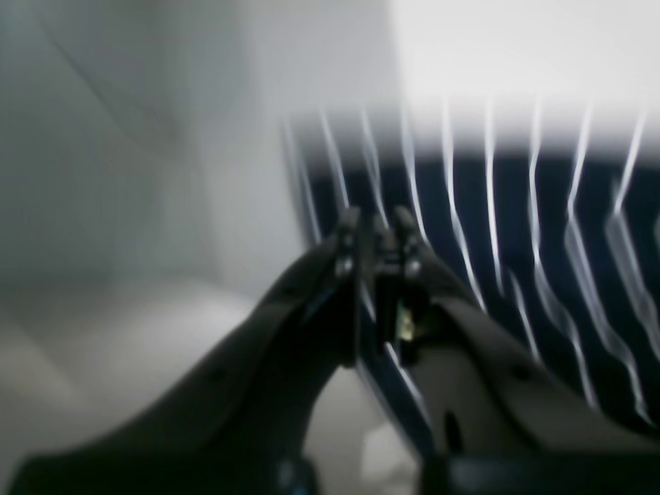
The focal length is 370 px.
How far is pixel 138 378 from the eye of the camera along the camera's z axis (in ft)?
1.129

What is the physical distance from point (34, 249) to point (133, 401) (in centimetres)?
17.6

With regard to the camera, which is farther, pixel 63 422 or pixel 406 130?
pixel 63 422

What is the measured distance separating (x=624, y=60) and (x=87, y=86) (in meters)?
0.442

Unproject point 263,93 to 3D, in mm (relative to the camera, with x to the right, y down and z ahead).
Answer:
(-51, -123, 306)

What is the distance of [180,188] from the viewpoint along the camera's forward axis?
328mm

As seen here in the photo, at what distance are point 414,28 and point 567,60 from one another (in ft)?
0.355

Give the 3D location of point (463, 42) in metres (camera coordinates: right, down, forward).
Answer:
(0.095, -0.146, 0.257)

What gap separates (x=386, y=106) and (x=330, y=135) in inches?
1.86

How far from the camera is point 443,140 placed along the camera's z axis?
26.0 cm

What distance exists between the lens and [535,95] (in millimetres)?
246

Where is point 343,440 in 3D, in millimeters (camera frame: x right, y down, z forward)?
(11, 145, 280)

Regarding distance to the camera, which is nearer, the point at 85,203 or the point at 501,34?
the point at 501,34

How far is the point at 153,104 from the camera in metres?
0.342

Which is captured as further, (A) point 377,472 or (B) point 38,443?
(B) point 38,443

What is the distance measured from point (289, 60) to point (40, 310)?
12.85 inches

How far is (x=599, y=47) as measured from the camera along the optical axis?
0.767 feet

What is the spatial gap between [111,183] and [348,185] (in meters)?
0.221

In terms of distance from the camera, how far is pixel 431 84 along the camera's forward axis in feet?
0.863

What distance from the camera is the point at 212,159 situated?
32.1 centimetres

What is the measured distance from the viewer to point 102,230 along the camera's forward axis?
35.9 cm
